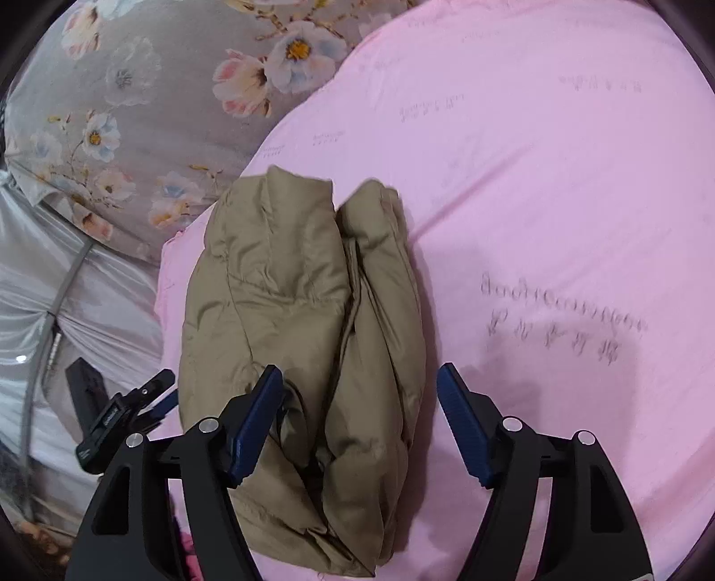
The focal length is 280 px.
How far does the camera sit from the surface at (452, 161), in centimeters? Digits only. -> 20.4
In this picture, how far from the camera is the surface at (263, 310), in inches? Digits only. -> 5.9
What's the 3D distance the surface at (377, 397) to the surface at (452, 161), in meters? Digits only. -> 0.195
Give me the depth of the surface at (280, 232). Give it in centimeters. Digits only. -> 15.3
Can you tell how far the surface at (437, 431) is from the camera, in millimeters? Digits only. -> 136
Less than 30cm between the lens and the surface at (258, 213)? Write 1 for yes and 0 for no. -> 1
